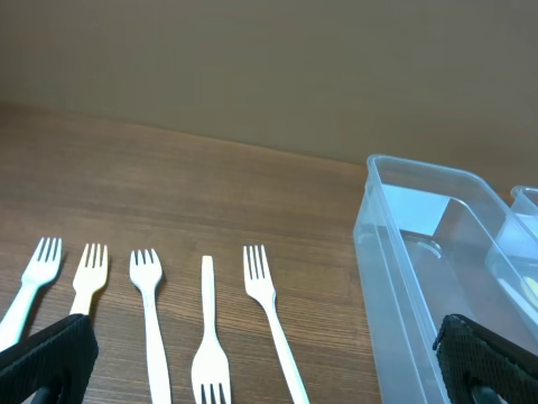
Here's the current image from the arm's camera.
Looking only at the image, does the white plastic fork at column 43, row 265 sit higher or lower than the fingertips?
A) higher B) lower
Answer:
A)
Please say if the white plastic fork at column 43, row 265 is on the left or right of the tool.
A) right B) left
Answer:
B)
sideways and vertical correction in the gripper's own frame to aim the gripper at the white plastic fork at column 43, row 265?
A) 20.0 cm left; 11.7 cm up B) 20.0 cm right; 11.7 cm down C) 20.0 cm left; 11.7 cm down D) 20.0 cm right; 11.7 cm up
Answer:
C)
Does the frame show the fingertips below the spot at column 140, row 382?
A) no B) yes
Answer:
A)
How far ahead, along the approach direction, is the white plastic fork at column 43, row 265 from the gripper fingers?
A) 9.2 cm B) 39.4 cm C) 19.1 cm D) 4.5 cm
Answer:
C)
